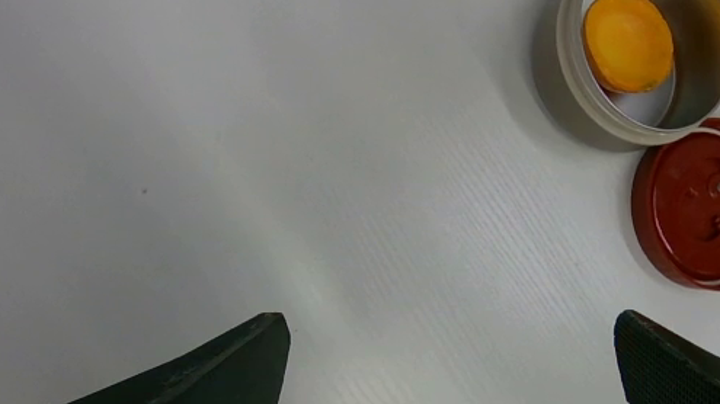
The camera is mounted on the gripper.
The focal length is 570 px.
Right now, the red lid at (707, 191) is 30.5 centimeters from the gripper tips.
